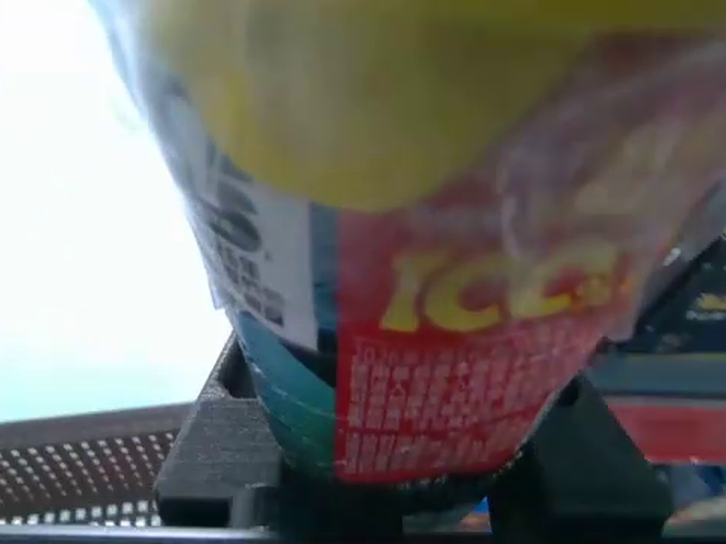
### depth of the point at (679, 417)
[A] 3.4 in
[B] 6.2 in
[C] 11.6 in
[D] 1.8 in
[C]

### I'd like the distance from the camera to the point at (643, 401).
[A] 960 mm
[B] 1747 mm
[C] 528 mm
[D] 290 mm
[D]

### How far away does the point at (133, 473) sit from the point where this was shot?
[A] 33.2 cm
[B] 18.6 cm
[A]

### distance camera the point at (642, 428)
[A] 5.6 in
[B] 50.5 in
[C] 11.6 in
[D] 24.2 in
[C]

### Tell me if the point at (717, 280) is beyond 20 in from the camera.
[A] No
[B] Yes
[A]

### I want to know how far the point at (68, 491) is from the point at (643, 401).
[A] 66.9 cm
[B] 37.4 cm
[B]

